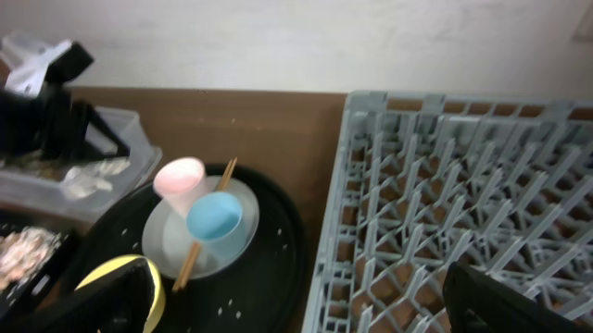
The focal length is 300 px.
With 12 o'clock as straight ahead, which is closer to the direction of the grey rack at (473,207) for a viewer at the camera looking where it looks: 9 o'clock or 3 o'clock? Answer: 3 o'clock.
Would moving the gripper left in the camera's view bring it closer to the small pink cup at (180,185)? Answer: Yes.
